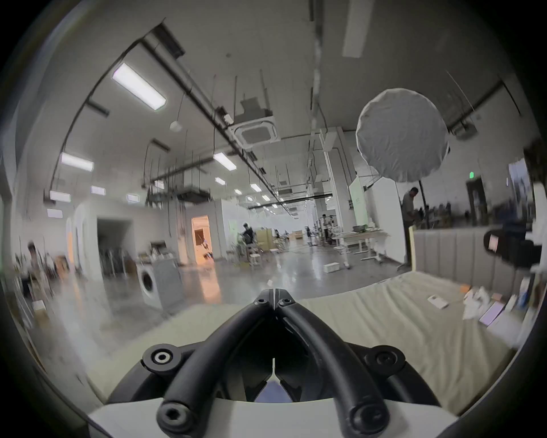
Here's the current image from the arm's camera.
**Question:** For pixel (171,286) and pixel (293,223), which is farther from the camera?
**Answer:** pixel (293,223)

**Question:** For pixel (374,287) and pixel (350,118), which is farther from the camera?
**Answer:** pixel (350,118)

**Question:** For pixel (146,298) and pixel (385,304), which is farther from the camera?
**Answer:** pixel (146,298)

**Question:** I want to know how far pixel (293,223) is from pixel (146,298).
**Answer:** 6.54 m

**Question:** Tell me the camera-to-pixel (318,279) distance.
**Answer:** 2.93 m

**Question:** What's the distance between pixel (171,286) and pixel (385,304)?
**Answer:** 2.85 m

